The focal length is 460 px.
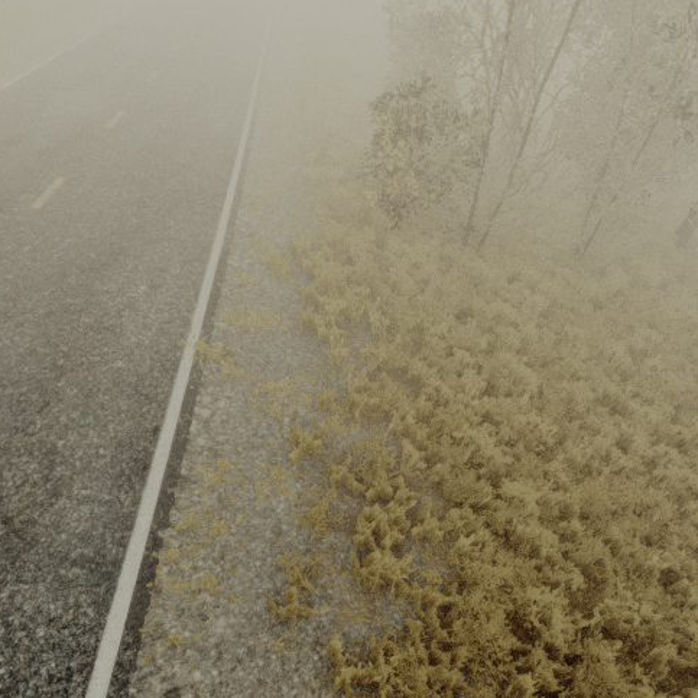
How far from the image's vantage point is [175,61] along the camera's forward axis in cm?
1936

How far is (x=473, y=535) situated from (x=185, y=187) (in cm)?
1013

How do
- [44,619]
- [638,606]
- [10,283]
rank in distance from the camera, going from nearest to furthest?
1. [44,619]
2. [638,606]
3. [10,283]

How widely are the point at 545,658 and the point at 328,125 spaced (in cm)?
1628

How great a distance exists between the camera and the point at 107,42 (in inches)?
783

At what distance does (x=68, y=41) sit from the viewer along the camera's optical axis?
63.1ft

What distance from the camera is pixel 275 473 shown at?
20.1 ft

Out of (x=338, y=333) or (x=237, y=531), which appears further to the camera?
(x=338, y=333)

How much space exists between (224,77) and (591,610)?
21.3 meters

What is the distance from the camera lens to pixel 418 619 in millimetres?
5187

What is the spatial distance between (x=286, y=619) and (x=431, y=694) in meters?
1.63

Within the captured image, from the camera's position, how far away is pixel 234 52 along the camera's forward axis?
22565 mm

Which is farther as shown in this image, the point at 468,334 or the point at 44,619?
the point at 468,334

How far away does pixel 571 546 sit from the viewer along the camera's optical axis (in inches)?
235

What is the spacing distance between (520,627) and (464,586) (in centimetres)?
78

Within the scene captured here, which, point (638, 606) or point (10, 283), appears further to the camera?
point (10, 283)

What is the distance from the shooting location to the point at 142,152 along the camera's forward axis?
40.5 ft

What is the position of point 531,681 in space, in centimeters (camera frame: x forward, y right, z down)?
(478, 192, 350)

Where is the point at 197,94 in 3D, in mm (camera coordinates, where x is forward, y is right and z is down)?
(16764, -5423, -9074)

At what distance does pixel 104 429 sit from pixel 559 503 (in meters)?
6.47

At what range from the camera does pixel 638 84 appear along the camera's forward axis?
46.4ft

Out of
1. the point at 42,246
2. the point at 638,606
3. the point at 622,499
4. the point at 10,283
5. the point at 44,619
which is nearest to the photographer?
the point at 44,619

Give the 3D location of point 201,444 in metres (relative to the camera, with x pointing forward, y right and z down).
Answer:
(6.36, -2.03, 1.32)
